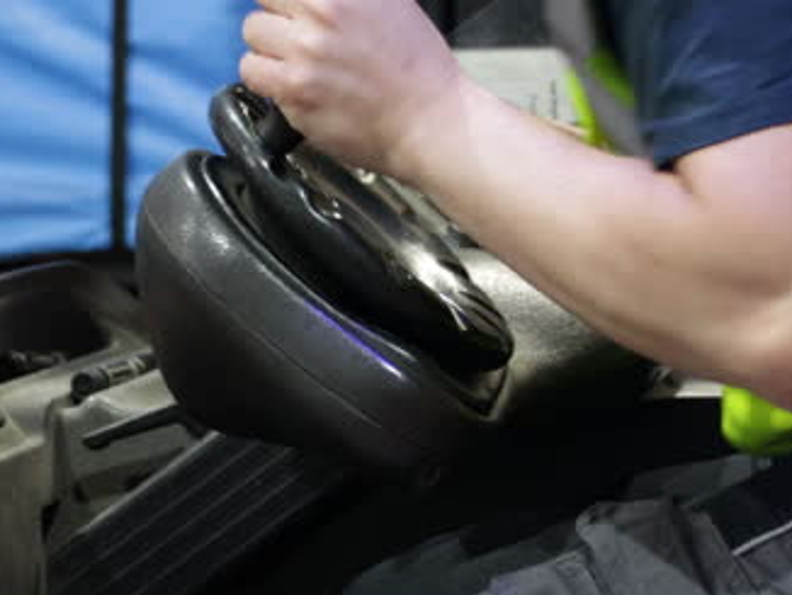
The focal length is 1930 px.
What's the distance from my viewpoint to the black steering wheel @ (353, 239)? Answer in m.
About 1.085 m.

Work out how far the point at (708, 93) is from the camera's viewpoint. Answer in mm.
I'd estimate 862 mm.

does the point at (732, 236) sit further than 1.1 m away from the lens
no

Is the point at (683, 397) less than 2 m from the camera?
yes

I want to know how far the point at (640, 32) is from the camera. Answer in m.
The depth is 0.892 m.

